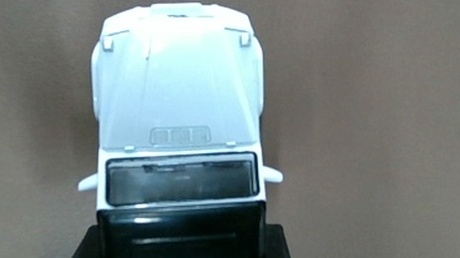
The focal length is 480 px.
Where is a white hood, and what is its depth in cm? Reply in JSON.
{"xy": [178, 99], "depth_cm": 12.8}
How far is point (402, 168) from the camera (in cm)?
18.6
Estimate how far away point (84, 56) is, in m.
0.17
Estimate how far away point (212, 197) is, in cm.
12.6
